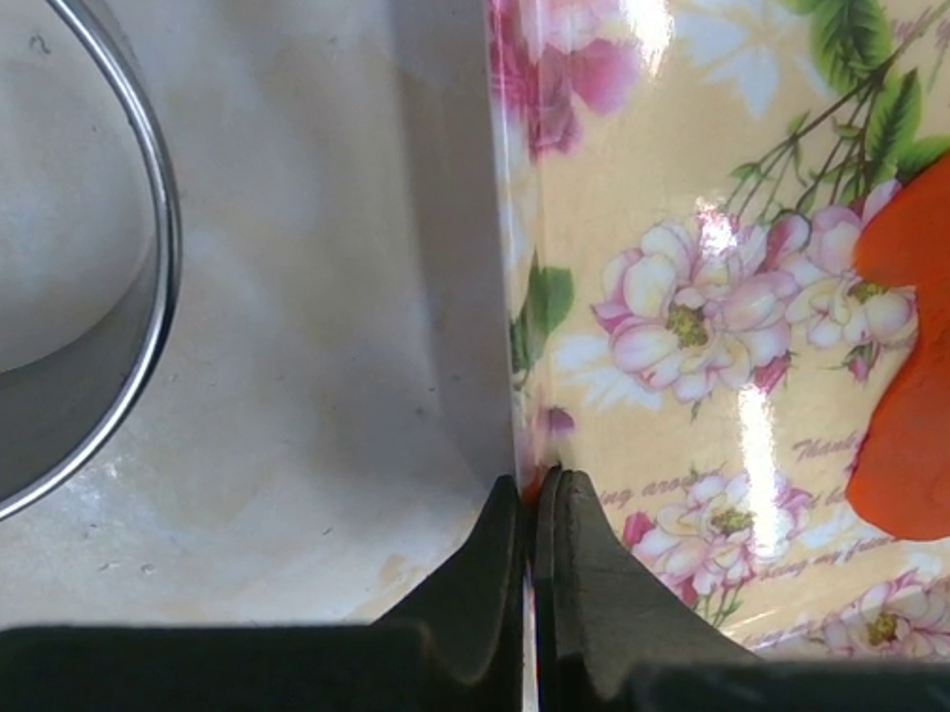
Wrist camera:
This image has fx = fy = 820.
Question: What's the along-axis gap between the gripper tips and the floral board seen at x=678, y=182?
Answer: 0.027 meters

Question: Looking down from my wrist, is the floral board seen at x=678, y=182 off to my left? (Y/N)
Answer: N

